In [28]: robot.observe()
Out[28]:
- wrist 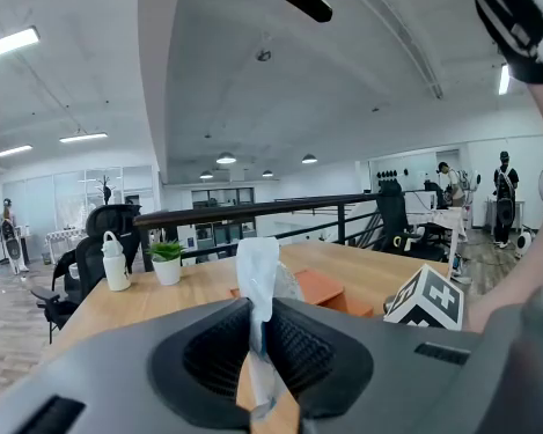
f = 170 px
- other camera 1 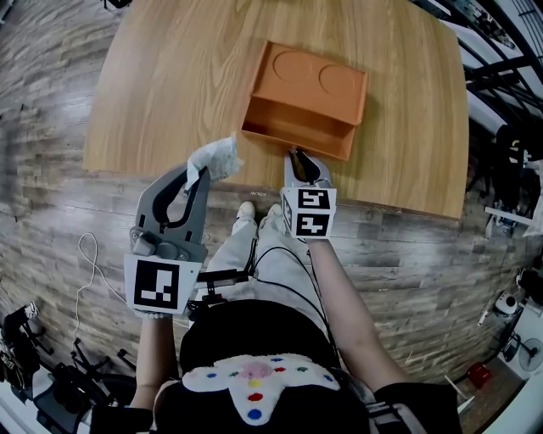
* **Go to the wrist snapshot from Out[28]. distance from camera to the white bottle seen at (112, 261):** 0.49 m
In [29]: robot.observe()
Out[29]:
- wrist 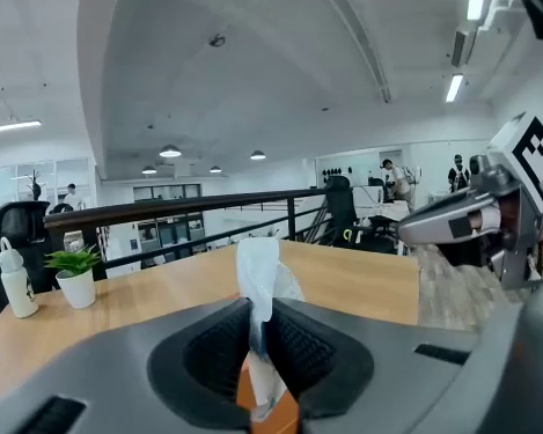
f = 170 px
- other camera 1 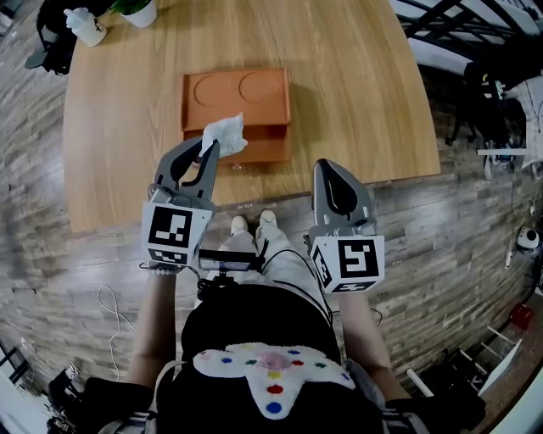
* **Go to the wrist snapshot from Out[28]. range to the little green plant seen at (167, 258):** 0.58 m
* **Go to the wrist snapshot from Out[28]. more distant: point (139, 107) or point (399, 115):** point (399, 115)
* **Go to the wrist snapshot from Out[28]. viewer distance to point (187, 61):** 2.16 m
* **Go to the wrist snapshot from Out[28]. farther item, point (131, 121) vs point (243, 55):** point (131, 121)
